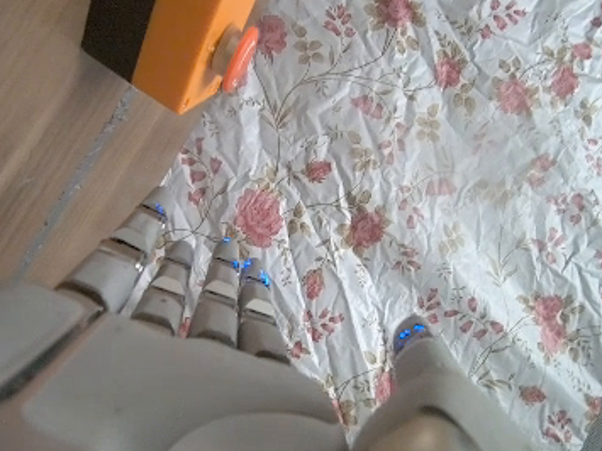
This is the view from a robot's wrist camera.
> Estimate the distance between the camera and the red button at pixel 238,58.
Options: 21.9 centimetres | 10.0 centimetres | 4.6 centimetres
21.9 centimetres
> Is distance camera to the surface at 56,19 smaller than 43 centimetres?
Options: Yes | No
Yes
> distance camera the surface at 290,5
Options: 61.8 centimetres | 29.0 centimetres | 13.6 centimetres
61.8 centimetres
